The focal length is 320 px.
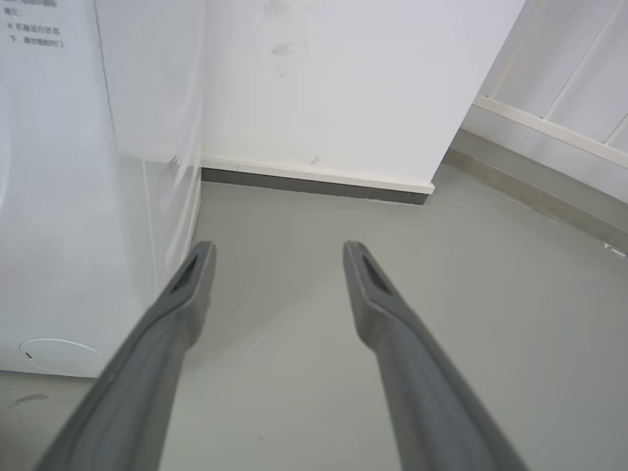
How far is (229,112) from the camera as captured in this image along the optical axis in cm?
80.0

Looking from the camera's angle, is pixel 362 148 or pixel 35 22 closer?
pixel 35 22

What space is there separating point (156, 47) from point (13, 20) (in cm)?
15.5

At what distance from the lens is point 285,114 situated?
82.2cm

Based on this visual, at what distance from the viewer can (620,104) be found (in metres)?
1.178

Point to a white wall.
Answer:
(314, 84)

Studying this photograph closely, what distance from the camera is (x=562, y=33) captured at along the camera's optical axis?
1150mm

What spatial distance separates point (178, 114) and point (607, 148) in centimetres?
149.8

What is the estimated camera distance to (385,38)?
0.740 meters

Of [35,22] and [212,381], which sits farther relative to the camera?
[212,381]

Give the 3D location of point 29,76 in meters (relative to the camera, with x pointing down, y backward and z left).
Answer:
(-0.097, -0.172, 0.172)

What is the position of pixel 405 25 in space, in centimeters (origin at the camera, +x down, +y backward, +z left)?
(-46.1, -72.7, -20.0)

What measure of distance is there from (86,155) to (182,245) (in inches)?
14.99

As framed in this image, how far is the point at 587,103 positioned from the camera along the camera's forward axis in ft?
3.990

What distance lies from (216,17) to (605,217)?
1.333m

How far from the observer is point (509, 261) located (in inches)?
37.00

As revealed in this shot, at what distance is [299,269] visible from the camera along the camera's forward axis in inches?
29.03

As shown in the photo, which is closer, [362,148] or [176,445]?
[176,445]
